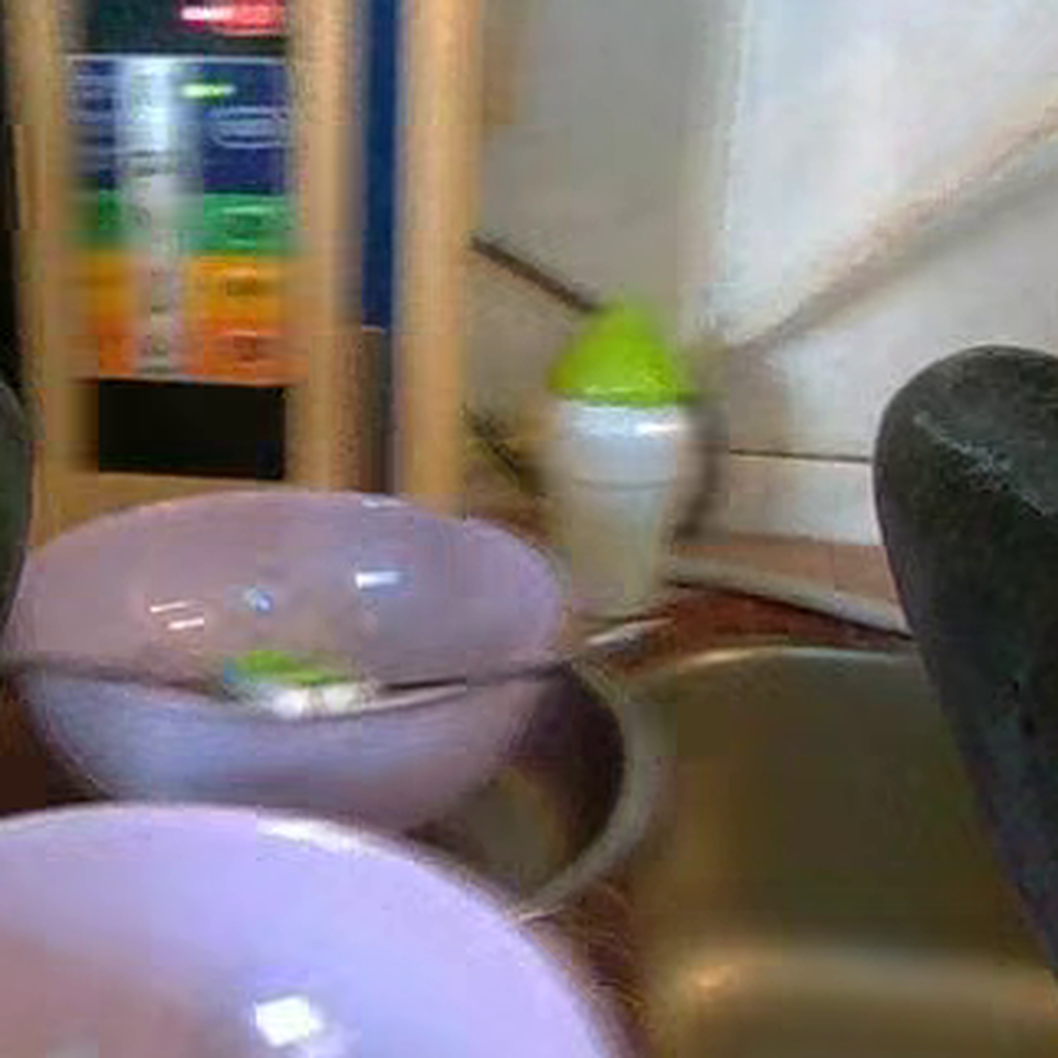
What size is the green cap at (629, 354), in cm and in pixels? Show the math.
Physical span ≈ 4.0 cm
Endpoints: (560, 354), (675, 354)
Span in pixels = 675 − 560 = 115 px
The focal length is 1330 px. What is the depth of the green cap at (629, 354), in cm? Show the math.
Distance = focal length × physical span ÷ span in pixels = 1330 × 4.0 ÷ 115 = 46.3 cm
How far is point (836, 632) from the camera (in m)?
0.49
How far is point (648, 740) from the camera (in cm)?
33.6
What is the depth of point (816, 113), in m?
0.53
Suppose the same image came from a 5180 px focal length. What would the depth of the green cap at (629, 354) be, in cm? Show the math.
Distance = focal length × physical span ÷ span in pixels = 5180 × 4.0 ÷ 115 = 180.2 cm
